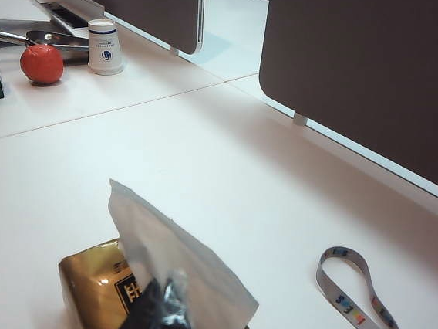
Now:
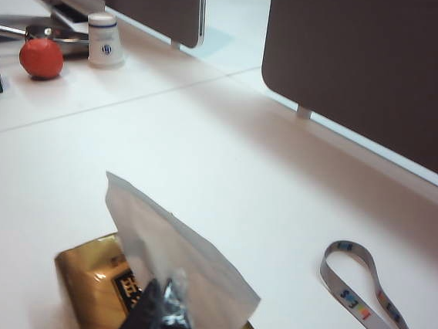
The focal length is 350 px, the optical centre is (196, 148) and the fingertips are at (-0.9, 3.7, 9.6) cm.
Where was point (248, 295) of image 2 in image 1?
[248, 301]
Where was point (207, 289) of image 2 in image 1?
[208, 295]
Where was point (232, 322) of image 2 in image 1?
[232, 327]
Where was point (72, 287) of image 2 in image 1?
[76, 292]
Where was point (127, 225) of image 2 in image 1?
[129, 232]
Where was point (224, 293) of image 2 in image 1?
[224, 298]
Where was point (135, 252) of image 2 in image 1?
[137, 258]
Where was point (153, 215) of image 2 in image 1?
[154, 221]
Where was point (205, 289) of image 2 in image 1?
[205, 294]
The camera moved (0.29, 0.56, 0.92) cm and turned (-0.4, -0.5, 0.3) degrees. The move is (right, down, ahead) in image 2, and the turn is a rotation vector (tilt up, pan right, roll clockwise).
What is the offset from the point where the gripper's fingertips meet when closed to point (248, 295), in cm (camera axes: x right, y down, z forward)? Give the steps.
In image 1: (248, 301)
Lens distortion: small
With the camera's turn undone = (248, 301) rotated by (0.4, 0.5, -0.3) degrees = (252, 298)
Disparity in x = 252 - 248 = 4 px, too small to triangulate
Depth by eye: about 20.6 cm
Right of the camera = (x - centre x) * depth / focal length = (248 - 196) * 20.6 / 350 = 3.1 cm
Down from the camera = (y - centre y) * depth / focal length = (295 - 148) * 20.6 / 350 = 8.7 cm
From the fingertips = (right, down, depth) - fingertips = (3.1, 8.7, 20.6) - (-0.9, 3.7, 9.6) = (4.0, 5.0, 11.0) cm
Between the fingers? no
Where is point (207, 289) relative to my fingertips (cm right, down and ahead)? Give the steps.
In image 1: (208, 295)
Lens distortion: small
With the camera's turn undone = (208, 295) rotated by (0.4, 0.5, -0.3) degrees = (212, 292)
Disparity in x = 212 - 207 = 5 px, too small to triangulate
Depth by eye: about 21.3 cm
Right of the camera = (x - centre x) * depth / focal length = (207 - 196) * 21.3 / 350 = 0.7 cm
Down from the camera = (y - centre y) * depth / focal length = (289 - 148) * 21.3 / 350 = 8.6 cm
From the fingertips = (right, down, depth) - fingertips = (0.7, 8.6, 21.3) - (-0.9, 3.7, 9.6) = (1.6, 4.9, 11.7) cm
Between the fingers? no
